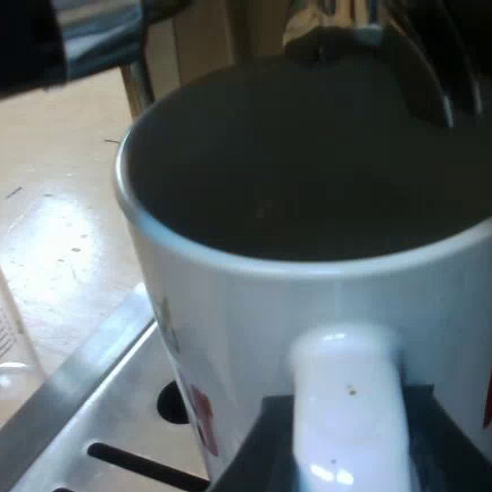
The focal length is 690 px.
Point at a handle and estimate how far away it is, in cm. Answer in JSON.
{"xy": [349, 428], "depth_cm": 9.4}
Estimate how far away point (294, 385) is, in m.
0.106
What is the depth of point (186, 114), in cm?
15.0
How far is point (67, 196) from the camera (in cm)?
39.5
